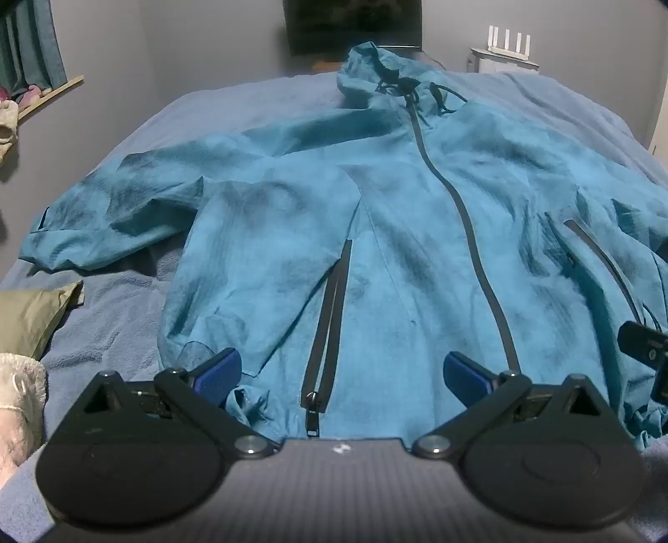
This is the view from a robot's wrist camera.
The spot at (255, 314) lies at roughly 0.248 m from the camera.
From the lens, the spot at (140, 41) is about 1.537 m away.
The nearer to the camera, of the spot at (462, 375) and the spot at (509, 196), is the spot at (462, 375).
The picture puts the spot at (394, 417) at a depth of 0.198 m.
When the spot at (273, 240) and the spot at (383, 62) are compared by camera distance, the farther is the spot at (383, 62).
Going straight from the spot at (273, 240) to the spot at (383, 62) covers 0.641 m.
